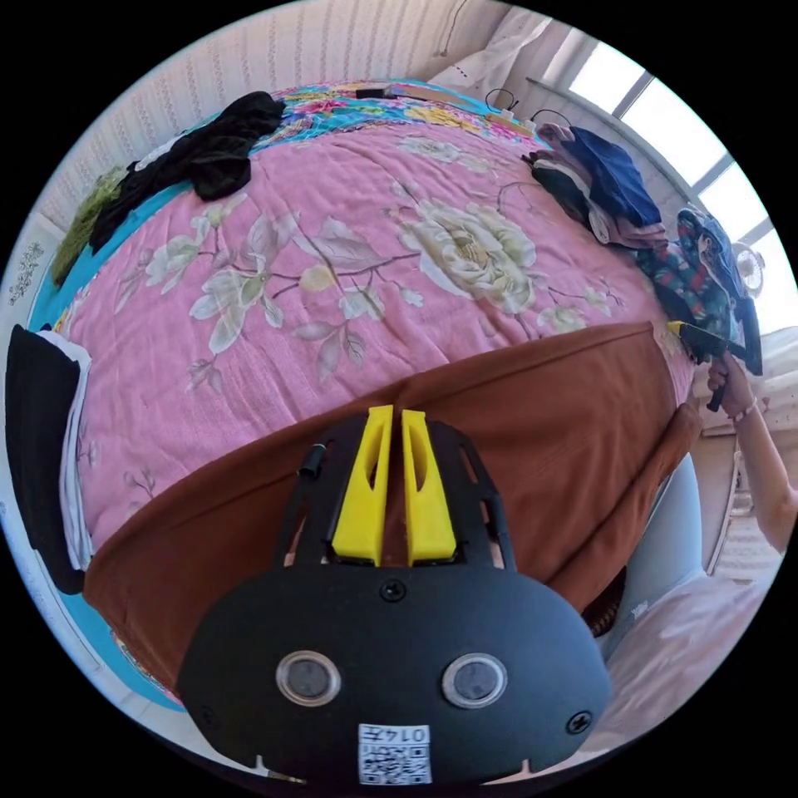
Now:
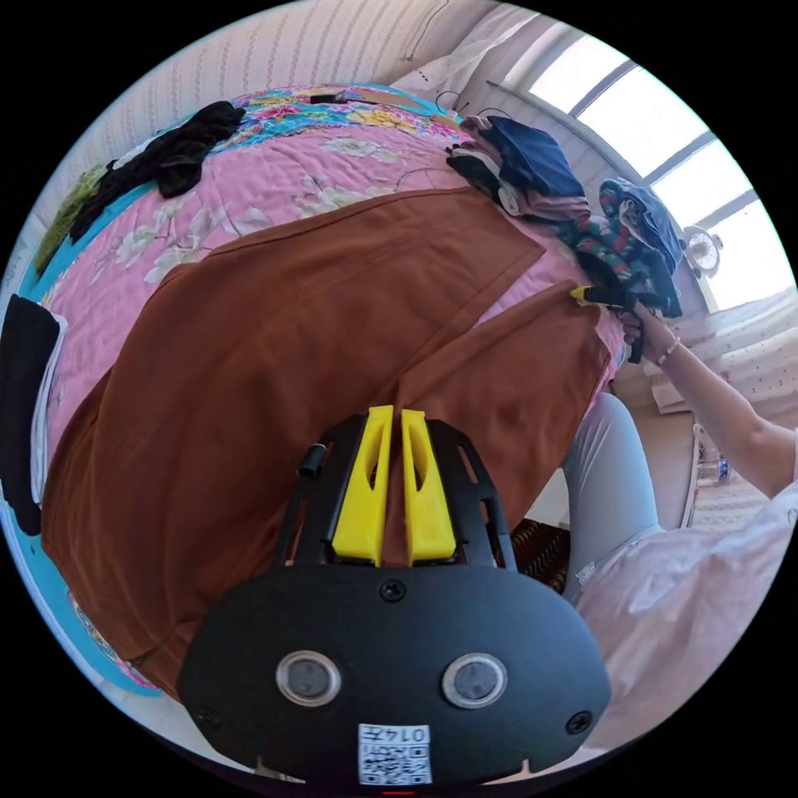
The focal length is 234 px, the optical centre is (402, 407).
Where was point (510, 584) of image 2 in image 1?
on the gripper
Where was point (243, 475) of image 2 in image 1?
hidden
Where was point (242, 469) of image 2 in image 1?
hidden
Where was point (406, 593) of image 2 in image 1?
on the gripper
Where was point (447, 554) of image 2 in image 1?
on the gripper
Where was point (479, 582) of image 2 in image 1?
on the gripper
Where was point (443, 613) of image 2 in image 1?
on the gripper
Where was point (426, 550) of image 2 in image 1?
on the gripper
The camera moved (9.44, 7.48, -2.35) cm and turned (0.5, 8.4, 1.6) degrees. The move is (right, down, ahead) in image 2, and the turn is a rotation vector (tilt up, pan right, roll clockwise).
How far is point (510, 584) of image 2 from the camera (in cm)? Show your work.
In image 1: it moves with the camera, so can't triangulate
Depth by eye ≈ 4.5 cm
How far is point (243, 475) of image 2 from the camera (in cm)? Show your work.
In image 1: hidden, so can't triangulate
Depth by eye ≈ 15.3 cm
